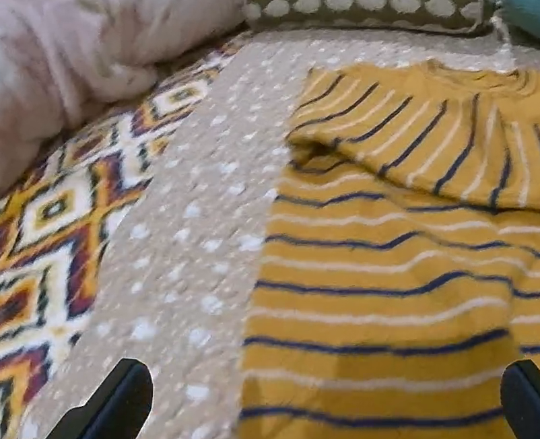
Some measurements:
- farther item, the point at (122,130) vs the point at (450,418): the point at (122,130)
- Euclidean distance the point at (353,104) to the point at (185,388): 31.2 cm
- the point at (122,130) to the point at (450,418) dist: 45.2 cm
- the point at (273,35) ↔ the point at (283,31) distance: 2.5 cm
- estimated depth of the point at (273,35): 65.8 cm
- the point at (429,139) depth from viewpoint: 33.5 cm
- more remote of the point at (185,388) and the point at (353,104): the point at (353,104)
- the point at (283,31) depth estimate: 66.9 cm
